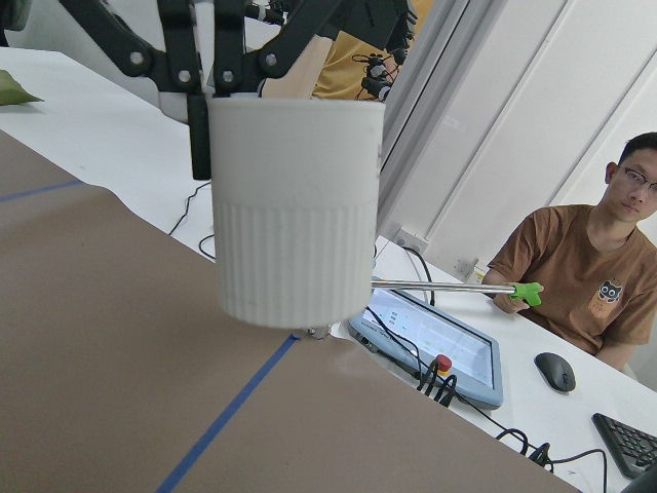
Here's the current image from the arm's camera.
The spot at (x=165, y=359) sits 0.5 m from the camera.
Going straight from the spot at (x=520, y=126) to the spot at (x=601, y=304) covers 1.1 m.
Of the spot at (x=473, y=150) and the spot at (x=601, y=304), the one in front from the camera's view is the spot at (x=601, y=304).
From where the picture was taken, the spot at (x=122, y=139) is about 1.1 m away.
